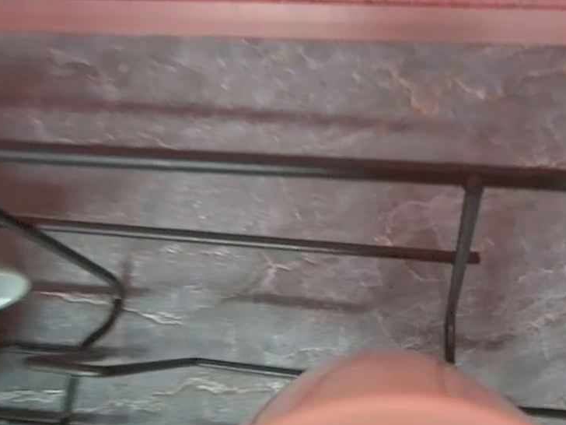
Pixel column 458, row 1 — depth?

23.9 cm

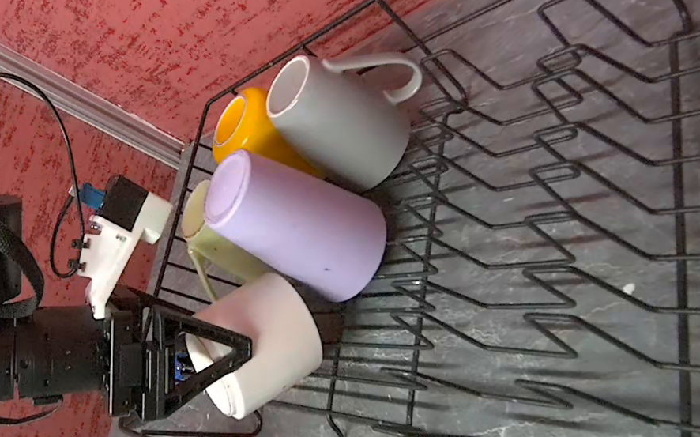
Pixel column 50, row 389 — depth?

30.5 cm

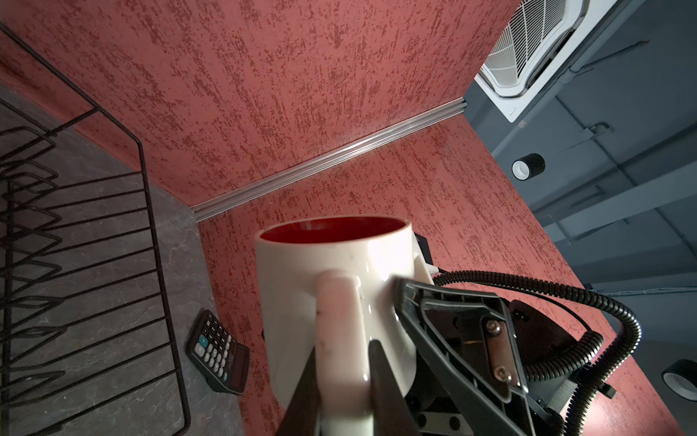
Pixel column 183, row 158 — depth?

55.1 cm

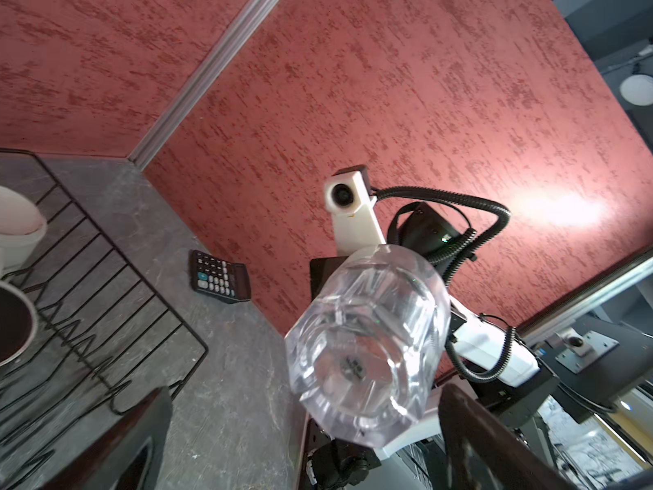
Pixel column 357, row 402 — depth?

12.6 cm

